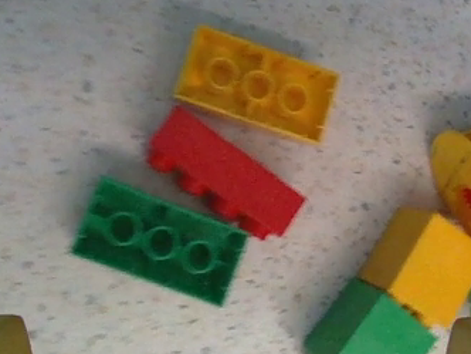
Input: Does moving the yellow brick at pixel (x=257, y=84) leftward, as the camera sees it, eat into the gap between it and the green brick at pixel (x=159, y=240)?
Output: Yes.
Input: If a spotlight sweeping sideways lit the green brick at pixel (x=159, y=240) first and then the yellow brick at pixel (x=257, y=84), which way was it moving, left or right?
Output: Right.
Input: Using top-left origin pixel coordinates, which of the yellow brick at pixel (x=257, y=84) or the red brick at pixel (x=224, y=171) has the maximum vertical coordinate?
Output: The red brick.
